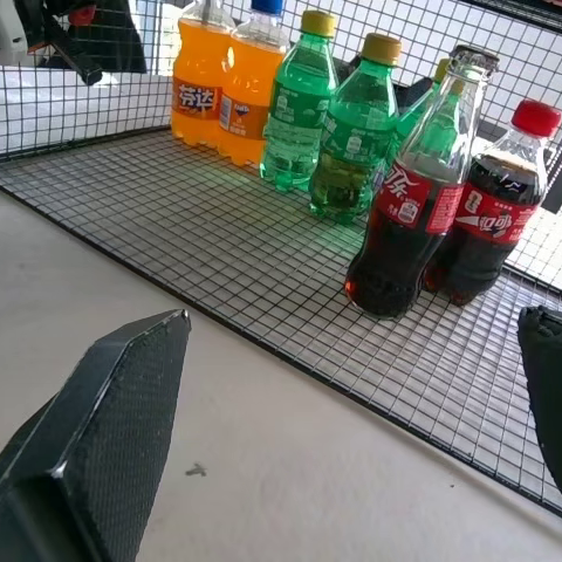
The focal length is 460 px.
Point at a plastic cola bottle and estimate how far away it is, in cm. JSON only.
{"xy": [498, 205], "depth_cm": 32.4}
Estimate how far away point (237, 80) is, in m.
0.442
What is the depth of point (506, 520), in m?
0.224
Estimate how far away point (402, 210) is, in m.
0.295
